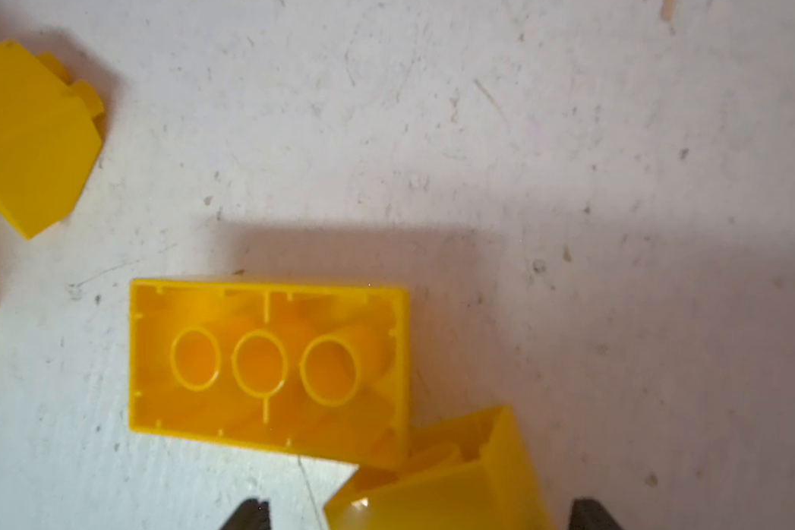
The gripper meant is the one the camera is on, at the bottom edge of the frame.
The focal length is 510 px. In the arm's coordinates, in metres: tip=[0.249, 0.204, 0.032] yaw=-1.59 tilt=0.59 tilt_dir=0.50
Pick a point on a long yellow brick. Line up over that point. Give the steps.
Long yellow brick: pixel (268, 367)
Spot straight below the gripper: (404, 528)
Offset right in the picture ≈ -0.031 m
Offset up in the picture ≈ 0.026 m
Picture right, in the arm's axes = (cos(yaw), sin(yaw)) = (cos(-1.59), sin(-1.59)) = (-0.019, -1.000)
Picture up, in the arm's axes = (-sin(yaw), cos(yaw)) = (1.000, -0.019)
Move = offset right × picture right + offset up × picture up = -0.031 × (-0.019, -1.000) + 0.026 × (1.000, -0.019) = (0.027, 0.031) m
New position = tip + move = (0.249, 0.204) + (0.027, 0.031) = (0.276, 0.235) m
Distance to move = √(0.027² + 0.031²) = 0.041 m
Lined up before moving (within 0.02 m)? 0.041 ≥ 0.02, so no
